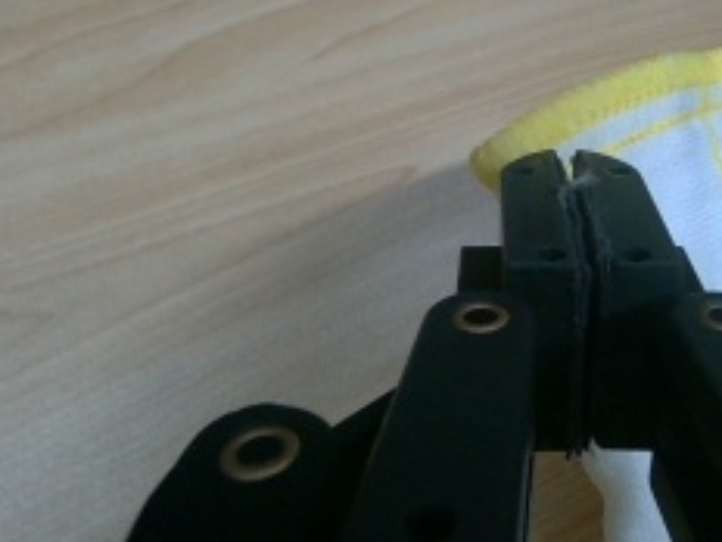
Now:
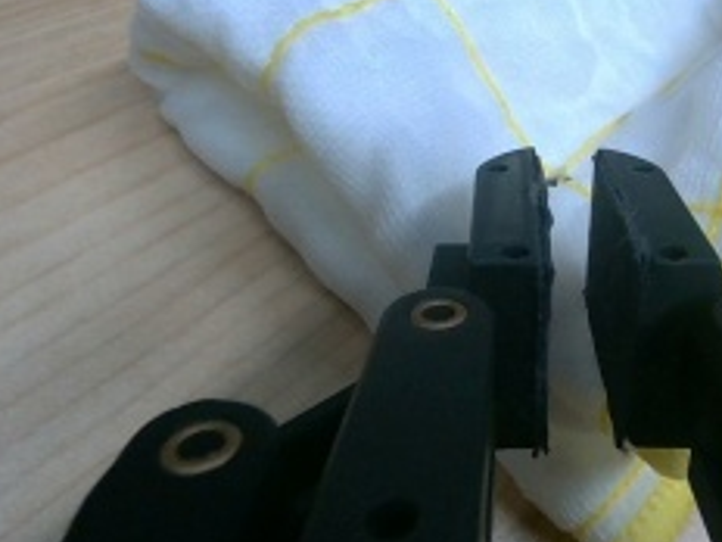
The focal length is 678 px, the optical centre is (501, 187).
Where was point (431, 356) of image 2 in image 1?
on the gripper
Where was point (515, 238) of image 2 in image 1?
on the gripper
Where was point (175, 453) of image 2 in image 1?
on the gripper
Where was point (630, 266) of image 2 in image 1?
on the gripper
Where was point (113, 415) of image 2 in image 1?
out of view
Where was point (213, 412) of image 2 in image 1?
on the gripper
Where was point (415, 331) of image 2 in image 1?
on the gripper
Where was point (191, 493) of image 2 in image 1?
on the gripper
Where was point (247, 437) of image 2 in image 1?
on the gripper
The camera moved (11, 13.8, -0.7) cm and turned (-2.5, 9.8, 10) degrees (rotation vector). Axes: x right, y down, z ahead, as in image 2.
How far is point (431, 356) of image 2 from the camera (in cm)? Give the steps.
In image 1: it moves with the camera, so can't triangulate
Estimated depth: about 6.2 cm
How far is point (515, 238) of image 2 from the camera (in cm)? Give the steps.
In image 1: it moves with the camera, so can't triangulate
Estimated depth: about 7.7 cm
